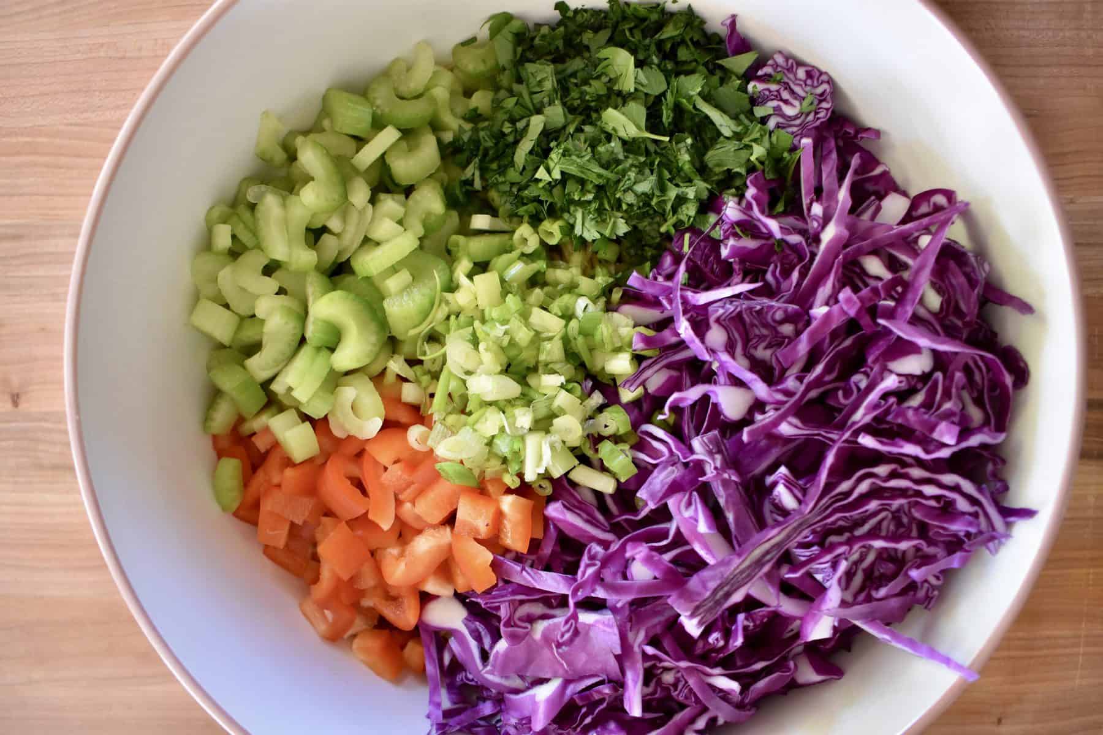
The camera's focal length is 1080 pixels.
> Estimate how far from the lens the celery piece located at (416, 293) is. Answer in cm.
The distance between the lens and the celery piece located at (416, 293) is 32 cm.
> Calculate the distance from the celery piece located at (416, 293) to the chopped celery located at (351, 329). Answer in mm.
A string stretched from the celery piece located at (416, 293) to the chopped celery located at (351, 329) would measure 22 mm.
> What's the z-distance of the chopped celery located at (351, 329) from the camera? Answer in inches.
The chopped celery located at (351, 329) appears at a camera distance of 12 in.
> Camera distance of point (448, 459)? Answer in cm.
The distance between the lens and point (448, 459) is 32 cm.
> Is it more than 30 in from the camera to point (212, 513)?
No.
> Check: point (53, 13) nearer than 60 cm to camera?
Yes.
